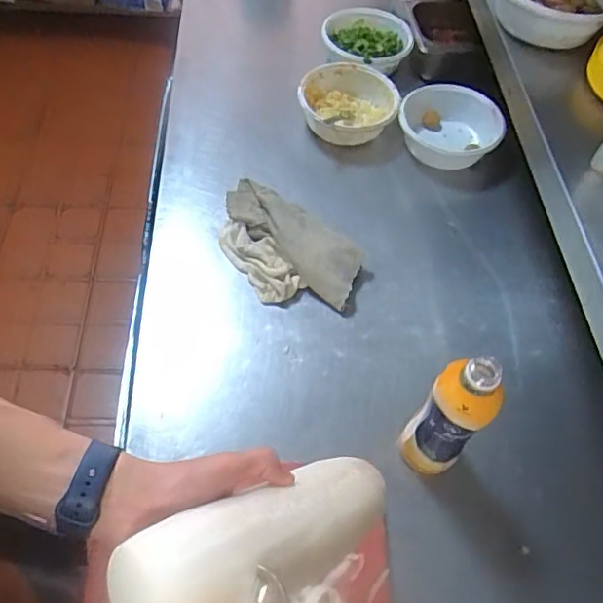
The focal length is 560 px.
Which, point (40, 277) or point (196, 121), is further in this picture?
point (40, 277)

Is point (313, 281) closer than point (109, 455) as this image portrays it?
No

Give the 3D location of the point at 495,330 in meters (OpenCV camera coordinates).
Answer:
(0.264, 0.040, 0.770)

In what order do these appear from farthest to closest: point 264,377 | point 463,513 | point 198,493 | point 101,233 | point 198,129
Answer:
1. point 101,233
2. point 198,129
3. point 264,377
4. point 463,513
5. point 198,493

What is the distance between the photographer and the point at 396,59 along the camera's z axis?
1.048m

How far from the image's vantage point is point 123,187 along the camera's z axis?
191.7cm

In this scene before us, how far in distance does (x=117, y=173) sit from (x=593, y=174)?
1666 mm

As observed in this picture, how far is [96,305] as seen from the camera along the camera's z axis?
1.672 meters

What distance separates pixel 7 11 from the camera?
2.346m

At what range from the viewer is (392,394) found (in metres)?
0.706

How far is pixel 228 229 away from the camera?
0.837m

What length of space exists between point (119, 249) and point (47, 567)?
52.96 inches

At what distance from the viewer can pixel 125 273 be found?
176.6 centimetres

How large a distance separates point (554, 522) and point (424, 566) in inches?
6.43

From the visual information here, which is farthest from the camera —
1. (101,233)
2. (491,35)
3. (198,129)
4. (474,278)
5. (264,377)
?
(101,233)

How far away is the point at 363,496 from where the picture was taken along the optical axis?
1.488ft

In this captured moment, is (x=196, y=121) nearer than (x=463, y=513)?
No

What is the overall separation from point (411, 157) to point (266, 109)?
0.299 m

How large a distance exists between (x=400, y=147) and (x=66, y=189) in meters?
1.508

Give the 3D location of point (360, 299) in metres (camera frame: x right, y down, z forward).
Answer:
(0.083, -0.003, 0.788)

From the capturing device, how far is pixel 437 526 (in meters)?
0.636

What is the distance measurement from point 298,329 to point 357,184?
0.325 metres

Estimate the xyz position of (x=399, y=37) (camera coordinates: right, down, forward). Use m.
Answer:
(0.194, -0.521, 1.100)
